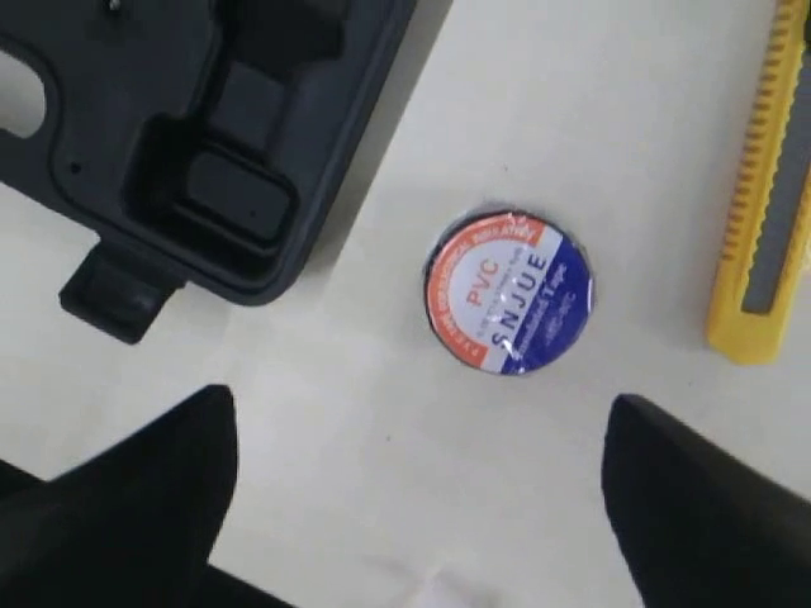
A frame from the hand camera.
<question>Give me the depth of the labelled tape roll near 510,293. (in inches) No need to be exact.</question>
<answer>About 8 inches</answer>
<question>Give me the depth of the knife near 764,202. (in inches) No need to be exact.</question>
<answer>About 7 inches</answer>
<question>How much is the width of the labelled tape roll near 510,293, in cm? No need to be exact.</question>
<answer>About 5 centimetres</answer>
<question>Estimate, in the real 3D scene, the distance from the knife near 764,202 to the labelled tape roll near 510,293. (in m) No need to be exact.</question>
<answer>About 0.08 metres</answer>
